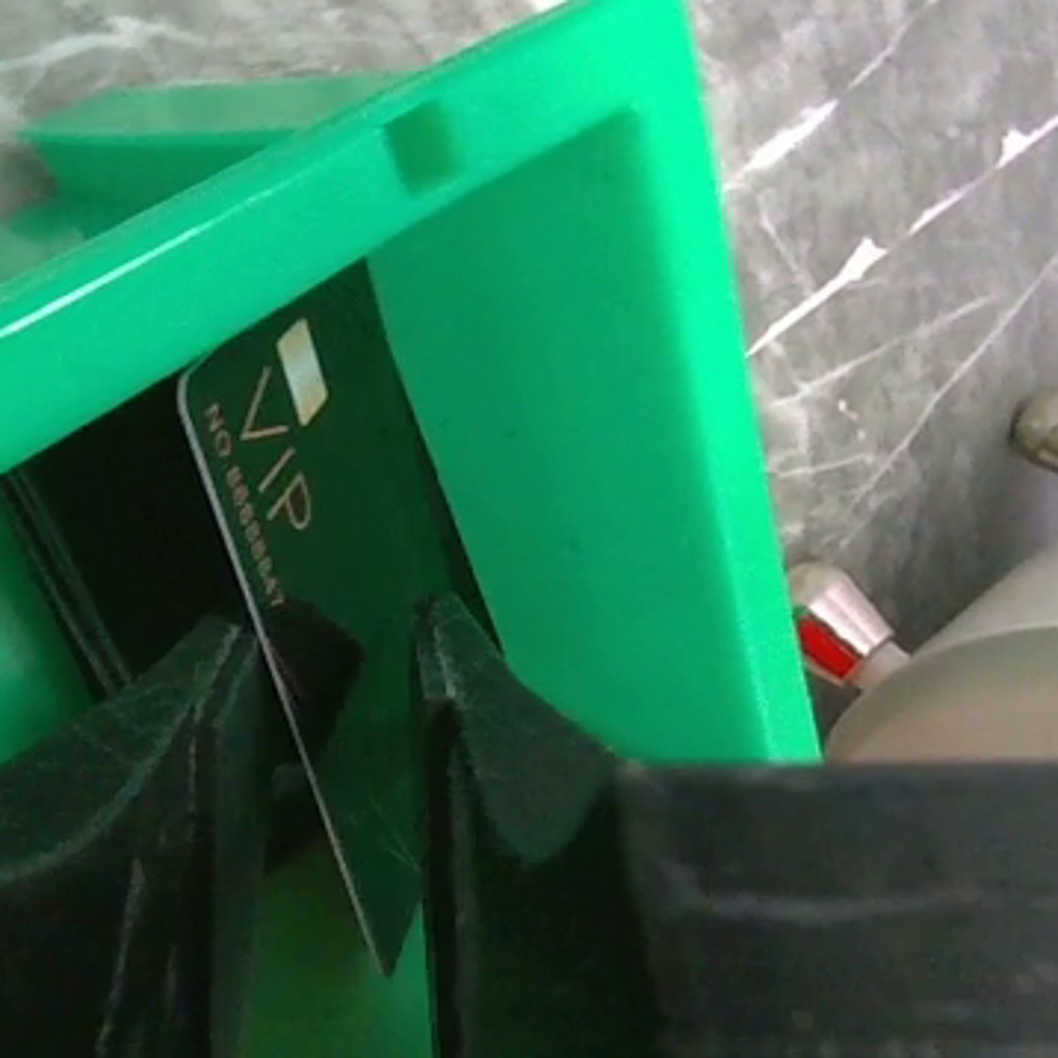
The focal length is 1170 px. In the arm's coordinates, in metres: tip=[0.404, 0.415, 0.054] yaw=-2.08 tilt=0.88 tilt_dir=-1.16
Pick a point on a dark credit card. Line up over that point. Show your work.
Dark credit card: pixel (311, 456)
Spot straight below the gripper: (338, 583)
Offset right in the picture ≈ -0.003 m
Offset up in the picture ≈ 0.018 m
Picture right, in the arm's axes = (cos(yaw), sin(yaw)) = (cos(-2.08), sin(-2.08)) = (-0.487, -0.873)
Picture up, in the arm's axes = (-sin(yaw), cos(yaw)) = (0.873, -0.487)
Move = offset right * picture right + offset up * picture up = -0.003 * (-0.487, -0.873) + 0.018 * (0.873, -0.487) = (0.017, -0.006) m
New position = tip + move = (0.404, 0.415) + (0.017, -0.006) = (0.421, 0.409) m
Distance to move = sqrt(0.017^2 + (-0.006)^2) = 0.018 m
Lined up to begin with (within 0.02 m)? 0.018 < 0.02, so yes
